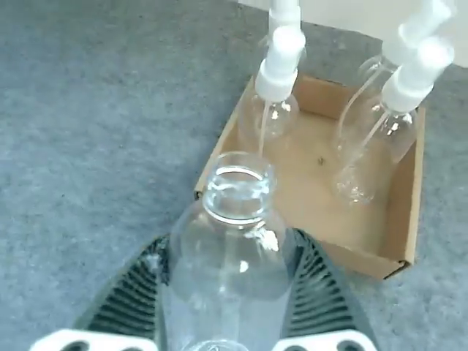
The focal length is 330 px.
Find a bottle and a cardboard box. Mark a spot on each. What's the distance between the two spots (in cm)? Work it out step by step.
Bottle: pixel (379, 128), depth ≈ 22.0 cm
Cardboard box: pixel (369, 239), depth ≈ 26.3 cm
Offset in the image plane ≈ 8.3 cm
Depth offset = 26.3 - 22.0 = 4.3 cm
Distance = √(offset in the image plane² + depth offset²) = √(8.3² + 4.3²) = 9.3 cm
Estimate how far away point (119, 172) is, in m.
0.294
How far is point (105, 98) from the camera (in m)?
0.344
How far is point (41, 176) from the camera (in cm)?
28.9
